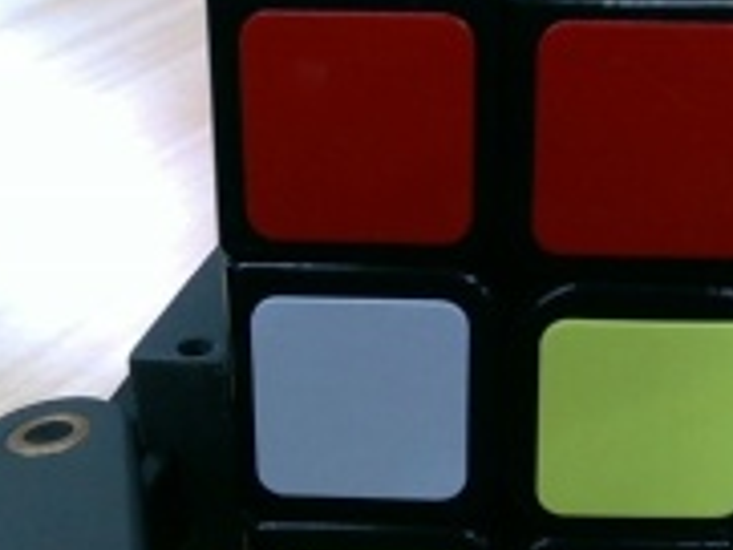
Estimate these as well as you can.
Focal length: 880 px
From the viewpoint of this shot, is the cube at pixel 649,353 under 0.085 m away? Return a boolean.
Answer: True
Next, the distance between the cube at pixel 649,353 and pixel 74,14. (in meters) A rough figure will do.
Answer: 0.43 m
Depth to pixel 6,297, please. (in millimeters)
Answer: 301 mm
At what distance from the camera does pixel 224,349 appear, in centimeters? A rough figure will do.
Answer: 8 cm
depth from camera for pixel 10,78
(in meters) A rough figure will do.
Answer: 0.41 m
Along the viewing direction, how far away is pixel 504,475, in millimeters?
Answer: 71 mm
